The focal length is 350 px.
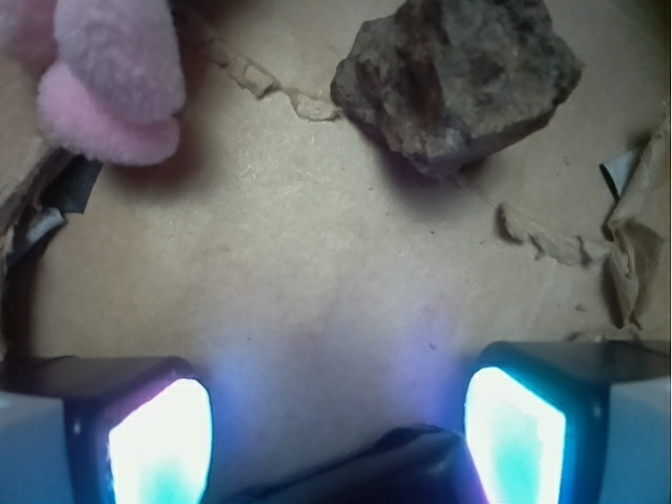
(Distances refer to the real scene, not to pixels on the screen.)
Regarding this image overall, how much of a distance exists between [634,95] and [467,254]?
5.8 cm

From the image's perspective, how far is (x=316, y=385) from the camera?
0.067 meters

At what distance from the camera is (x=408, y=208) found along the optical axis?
2.77 inches

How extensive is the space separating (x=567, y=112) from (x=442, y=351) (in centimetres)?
5.9

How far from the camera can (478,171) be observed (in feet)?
0.234

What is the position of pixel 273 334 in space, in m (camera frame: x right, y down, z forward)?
(-0.009, 0.015, 0.067)

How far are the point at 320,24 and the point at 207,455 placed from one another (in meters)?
0.090

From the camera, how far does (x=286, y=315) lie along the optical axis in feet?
0.222

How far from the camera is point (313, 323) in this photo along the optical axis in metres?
0.068

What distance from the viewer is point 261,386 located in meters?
0.066

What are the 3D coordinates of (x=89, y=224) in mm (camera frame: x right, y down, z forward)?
(-45, -6, 66)

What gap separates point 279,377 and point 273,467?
1.7 centimetres

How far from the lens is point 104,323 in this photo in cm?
6.5

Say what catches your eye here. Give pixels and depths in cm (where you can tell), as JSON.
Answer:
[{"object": "pink plush", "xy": [117, 72], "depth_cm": 4.1}, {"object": "black box", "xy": [404, 467]}]

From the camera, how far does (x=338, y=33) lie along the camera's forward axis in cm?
7.2
